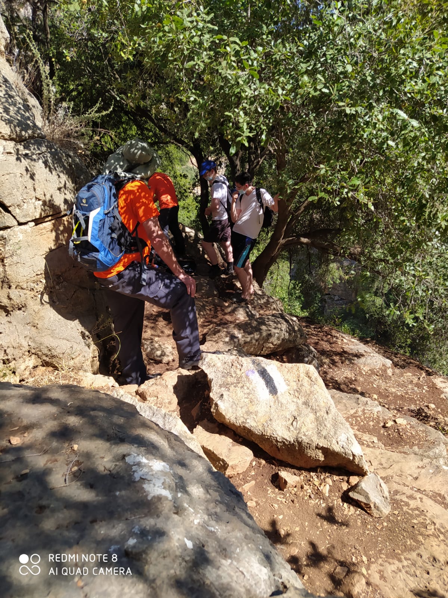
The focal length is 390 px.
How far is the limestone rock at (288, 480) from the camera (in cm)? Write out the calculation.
Edges: (277, 480), (301, 480)
Actual size: about 17.2 cm
Size in the image = 301 - 277 = 24 px
Distance = focal length * actual size / size in the image = 390 * 17.2 / 24 = 279.5 cm
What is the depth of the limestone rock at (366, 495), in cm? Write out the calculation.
Edges: (354, 485), (388, 513)
Actual size: about 30.7 cm
Size in the image = sqrt((388 - 354)^2 + (513 - 485)^2) = 44 px
Distance = focal length * actual size / size in the image = 390 * 30.7 / 44 = 272.1 cm
